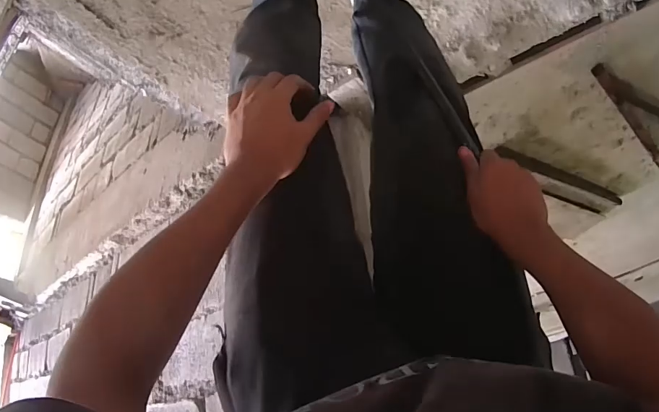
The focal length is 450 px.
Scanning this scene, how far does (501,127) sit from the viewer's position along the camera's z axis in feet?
4.103

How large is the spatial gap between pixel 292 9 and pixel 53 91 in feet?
14.125

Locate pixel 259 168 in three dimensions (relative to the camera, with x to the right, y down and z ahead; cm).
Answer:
(-6.9, -3.6, 43.6)

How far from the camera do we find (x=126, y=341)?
0.296 metres

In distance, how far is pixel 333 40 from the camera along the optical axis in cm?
96.7

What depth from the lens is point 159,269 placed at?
334 mm

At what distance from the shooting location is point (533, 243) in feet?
1.387

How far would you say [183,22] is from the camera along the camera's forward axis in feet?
2.959

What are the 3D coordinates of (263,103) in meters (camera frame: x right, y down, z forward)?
(-0.070, -0.105, 0.451)

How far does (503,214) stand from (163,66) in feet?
2.879

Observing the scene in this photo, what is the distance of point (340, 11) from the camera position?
91.3 cm

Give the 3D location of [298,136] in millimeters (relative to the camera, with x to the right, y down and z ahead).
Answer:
(-34, -74, 469)

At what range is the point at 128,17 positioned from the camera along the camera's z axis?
34.30 inches

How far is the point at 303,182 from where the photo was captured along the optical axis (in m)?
0.488
